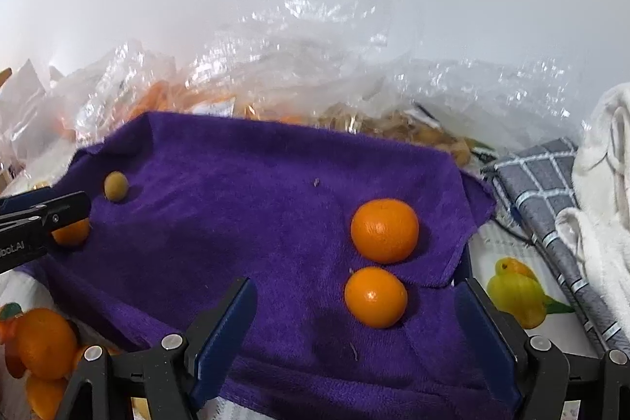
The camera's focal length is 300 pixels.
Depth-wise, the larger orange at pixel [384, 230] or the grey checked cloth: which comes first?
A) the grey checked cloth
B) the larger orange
B

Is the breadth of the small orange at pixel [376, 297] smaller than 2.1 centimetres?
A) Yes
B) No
B

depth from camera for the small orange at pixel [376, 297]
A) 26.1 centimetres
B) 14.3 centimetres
B

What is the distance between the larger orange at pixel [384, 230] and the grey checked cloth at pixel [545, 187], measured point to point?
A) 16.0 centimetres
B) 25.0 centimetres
A

